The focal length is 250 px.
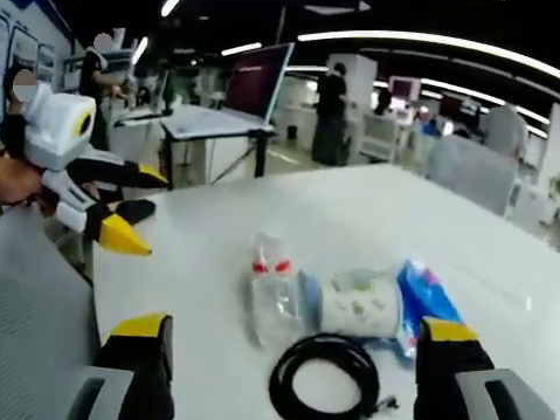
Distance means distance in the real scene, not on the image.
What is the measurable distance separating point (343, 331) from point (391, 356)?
0.258ft

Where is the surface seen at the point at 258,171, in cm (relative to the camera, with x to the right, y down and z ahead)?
(-7.4, -13.5, 86.0)

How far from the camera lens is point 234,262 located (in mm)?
365

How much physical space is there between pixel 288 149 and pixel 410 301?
4.351 meters

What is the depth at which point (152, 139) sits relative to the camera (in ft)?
4.999

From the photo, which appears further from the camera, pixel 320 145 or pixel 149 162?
pixel 320 145

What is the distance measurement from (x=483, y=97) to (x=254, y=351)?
19.827 ft

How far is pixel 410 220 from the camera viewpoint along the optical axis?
562mm

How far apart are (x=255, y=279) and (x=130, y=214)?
305 mm

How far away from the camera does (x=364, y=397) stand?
0.180 m

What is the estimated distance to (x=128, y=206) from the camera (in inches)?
17.01

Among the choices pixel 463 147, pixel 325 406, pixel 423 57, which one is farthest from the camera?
pixel 423 57

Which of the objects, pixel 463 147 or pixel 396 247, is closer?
pixel 396 247

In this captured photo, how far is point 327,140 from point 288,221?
126.74 inches

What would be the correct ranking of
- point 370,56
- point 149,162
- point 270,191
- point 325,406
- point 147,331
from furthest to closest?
point 370,56
point 149,162
point 270,191
point 325,406
point 147,331

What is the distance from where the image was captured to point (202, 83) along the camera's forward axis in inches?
183.45

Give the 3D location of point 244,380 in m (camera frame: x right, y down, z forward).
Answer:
(-0.036, 0.166, 0.199)

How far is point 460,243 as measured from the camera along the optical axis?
1.564 ft

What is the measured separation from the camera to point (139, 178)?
10.73 inches

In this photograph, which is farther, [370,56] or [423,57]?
[370,56]

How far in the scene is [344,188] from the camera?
2.306 ft

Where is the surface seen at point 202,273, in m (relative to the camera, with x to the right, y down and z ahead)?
(-0.110, 0.089, 0.334)

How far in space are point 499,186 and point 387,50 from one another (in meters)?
5.015
